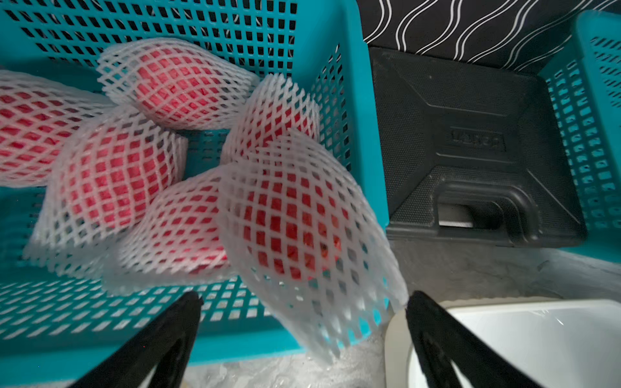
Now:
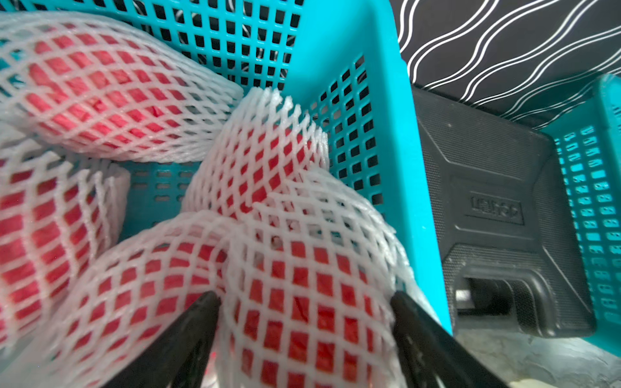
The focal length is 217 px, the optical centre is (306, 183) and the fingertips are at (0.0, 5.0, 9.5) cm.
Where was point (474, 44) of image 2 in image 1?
[449, 6]
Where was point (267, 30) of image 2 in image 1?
[274, 34]
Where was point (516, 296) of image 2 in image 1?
[505, 214]
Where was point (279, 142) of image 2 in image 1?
[282, 107]
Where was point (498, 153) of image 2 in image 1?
[480, 95]
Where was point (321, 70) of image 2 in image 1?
[314, 58]
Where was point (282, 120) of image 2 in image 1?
[284, 93]
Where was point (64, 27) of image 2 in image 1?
[155, 46]
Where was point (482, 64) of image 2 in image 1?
[463, 23]
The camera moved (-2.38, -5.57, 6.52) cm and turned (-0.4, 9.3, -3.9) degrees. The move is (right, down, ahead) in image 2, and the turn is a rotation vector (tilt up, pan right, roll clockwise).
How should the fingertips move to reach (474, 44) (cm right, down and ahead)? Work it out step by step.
In image 1: (449, 6)
Lens distortion: small
With the camera's turn undone = (449, 6) rotated by (0.4, -9.3, 3.9) degrees = (414, 28)
Shift in x = 414 - 474 = -60 px
Pixels from centre = 414 - 306 = 108 px
Depth = (focal length × move right - pixels from centre × move ahead) / shift = (217 × (-2.38) - 108 × 6.52) / (-60) = (-516.46 - 704.16) / (-60) = -1220.62 / (-60) = 20.3 cm
Right of the camera ≈ 15.8 cm
Down from the camera ≈ -12.2 cm
From the fingertips = (right, down, depth) - fingertips = (15.8, -12.2, 20.3) - (0.0, 5.0, 9.5) = (15.8, -17.2, 10.8) cm
Between the fingers? no
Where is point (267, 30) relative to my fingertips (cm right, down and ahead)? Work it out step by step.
In image 1: (274, 34)
Lens distortion: small, but non-square pixels can throw off triangulation
Depth ≈ 14.7 cm
Right of the camera ≈ -2.6 cm
Down from the camera ≈ -9.7 cm
From the fingertips = (right, down, depth) - fingertips = (-2.6, -9.7, 14.7) - (0.0, 5.0, 9.5) = (-2.6, -14.7, 5.2) cm
Between the fingers? no
